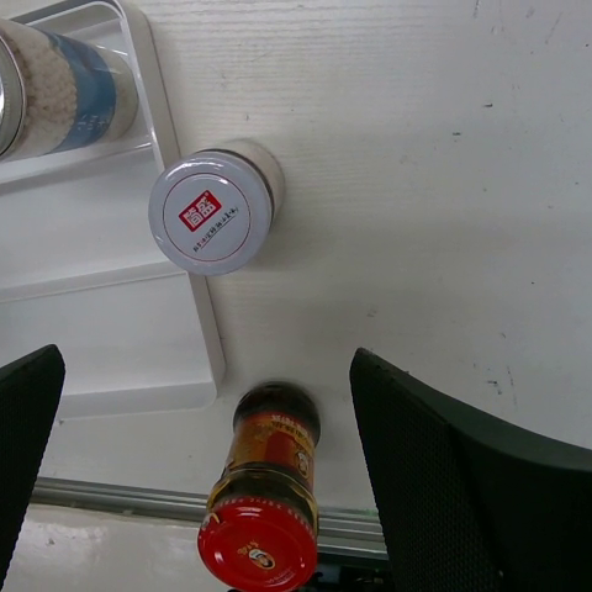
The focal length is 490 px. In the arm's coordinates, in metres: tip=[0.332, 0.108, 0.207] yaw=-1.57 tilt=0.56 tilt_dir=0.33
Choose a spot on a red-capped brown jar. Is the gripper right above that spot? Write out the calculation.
Red-capped brown jar: pixel (257, 535)
Going straight down, the gripper lands at: (275, 228)
Error right in the image ≈ 0.011 m (as if seen from straight overhead; perspective puts the point's pixel left of the landing spot)
Error up in the image ≈ -0.137 m
Image right, in the arm's axes = (cos(yaw), sin(yaw)) = (cos(-1.57), sin(-1.57)) = (0.001, -1.000)
Image up, in the arm's axes = (-sin(yaw), cos(yaw)) = (1.000, 0.001)
Move = error right * image right + error up * image up = 0.011 * (0.001, -1.000) + (-0.137) * (1.000, 0.001) = (-0.137, -0.011) m
New position = tip + move = (0.332, 0.108) + (-0.137, -0.011) = (0.195, 0.097) m
Distance to move = sqrt((-0.137)^2 + (-0.011)^2) = 0.137 m
Lined up (within 0.02 m)? 0.137 >= 0.02, so no
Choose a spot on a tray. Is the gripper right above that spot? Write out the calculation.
Tray: pixel (8, 259)
Going straight down, the gripper lands at: (275, 228)
Error right in the image ≈ -0.205 m
Error up in the image ≈ -0.032 m
Image right, in the arm's axes = (cos(yaw), sin(yaw)) = (cos(-1.57), sin(-1.57)) = (0.001, -1.000)
Image up, in the arm's axes = (-sin(yaw), cos(yaw)) = (1.000, 0.001)
Move = error right * image right + error up * image up = -0.205 * (0.001, -1.000) + (-0.032) * (1.000, 0.001) = (-0.032, 0.205) m
New position = tip + move = (0.332, 0.108) + (-0.032, 0.205) = (0.300, 0.313) m
Distance to move = sqrt((-0.032)^2 + 0.205^2) = 0.207 m
Lined up (within 0.02 m)? 0.207 >= 0.02, so no
